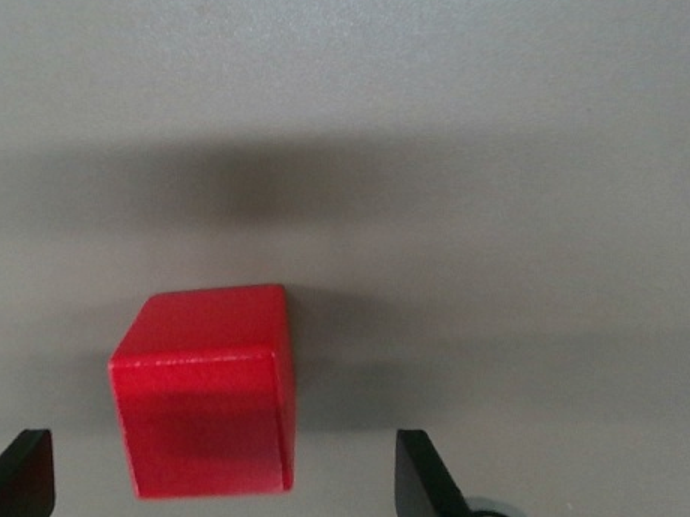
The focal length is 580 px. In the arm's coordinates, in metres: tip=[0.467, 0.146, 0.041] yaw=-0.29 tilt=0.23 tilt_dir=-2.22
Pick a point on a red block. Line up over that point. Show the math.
Red block: at (204, 393)
Spot straight below the gripper: (226, 440)
Gap right in the picture: about -0.006 m
Gap up in the picture: about 0.015 m
Picture right, in the arm's axes = (cos(yaw), sin(yaw)) = (cos(-0.29), sin(-0.29)) = (0.958, -0.286)
Picture up, in the arm's axes = (-sin(yaw), cos(yaw)) = (0.286, 0.958)
Move = gap right * picture right + gap up * picture up = -0.006 * (0.958, -0.286) + 0.015 * (0.286, 0.958) = (-0.001, 0.016) m
Target = tip + move = (0.467, 0.146) + (-0.001, 0.016) = (0.466, 0.162) m
Distance to move = sqrt((-0.001)^2 + 0.016^2) = 0.016 m
Lined up already (within 0.02 m)? 0.016 < 0.02, so yes
